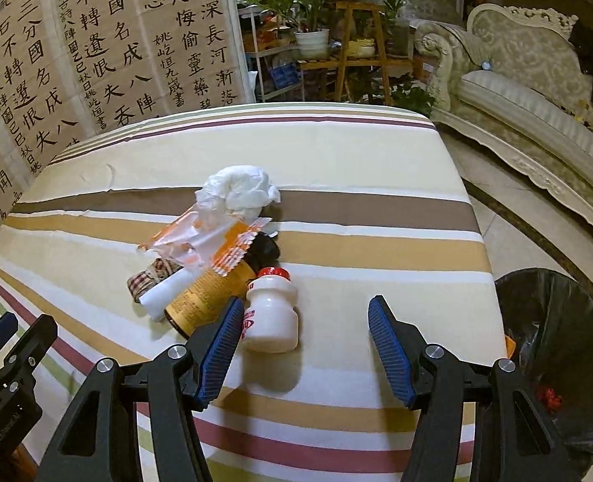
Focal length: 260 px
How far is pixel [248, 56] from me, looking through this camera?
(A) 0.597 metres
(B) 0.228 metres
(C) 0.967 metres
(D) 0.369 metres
C
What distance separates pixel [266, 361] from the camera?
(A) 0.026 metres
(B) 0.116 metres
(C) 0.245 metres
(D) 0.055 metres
B
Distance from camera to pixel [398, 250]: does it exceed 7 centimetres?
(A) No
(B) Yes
B
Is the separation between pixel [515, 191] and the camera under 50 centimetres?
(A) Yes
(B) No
B
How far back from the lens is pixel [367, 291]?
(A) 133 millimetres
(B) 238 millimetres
A
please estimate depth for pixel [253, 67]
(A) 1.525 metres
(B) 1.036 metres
B
